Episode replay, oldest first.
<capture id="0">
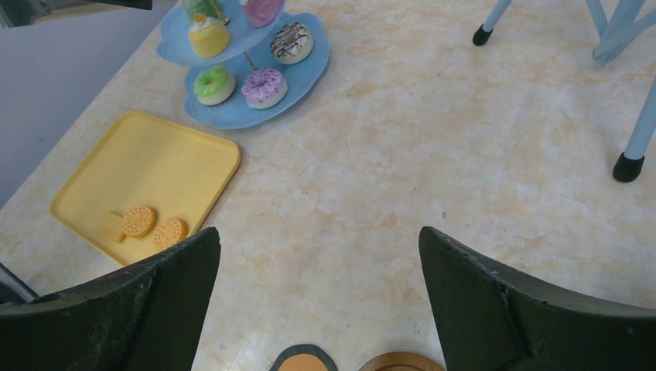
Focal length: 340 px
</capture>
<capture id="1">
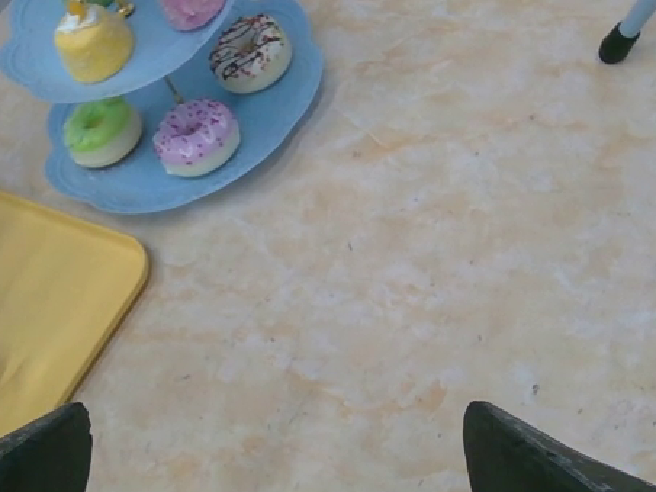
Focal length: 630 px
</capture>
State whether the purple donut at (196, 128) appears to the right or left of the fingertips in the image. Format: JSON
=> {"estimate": "left"}
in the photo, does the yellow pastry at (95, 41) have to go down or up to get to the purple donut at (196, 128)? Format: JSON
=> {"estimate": "down"}
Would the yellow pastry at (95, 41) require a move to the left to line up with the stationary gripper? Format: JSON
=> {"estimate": false}
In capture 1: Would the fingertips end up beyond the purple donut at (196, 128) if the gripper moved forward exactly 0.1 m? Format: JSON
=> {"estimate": false}
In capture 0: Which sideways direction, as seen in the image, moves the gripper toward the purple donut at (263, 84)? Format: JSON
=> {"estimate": "left"}
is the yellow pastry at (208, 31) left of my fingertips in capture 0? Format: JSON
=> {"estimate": true}
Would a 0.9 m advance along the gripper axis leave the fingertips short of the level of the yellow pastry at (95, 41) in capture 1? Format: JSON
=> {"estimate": false}
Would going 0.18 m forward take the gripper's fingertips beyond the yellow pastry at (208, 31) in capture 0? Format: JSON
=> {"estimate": false}
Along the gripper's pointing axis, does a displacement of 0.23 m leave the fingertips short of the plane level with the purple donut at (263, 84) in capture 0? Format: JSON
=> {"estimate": true}
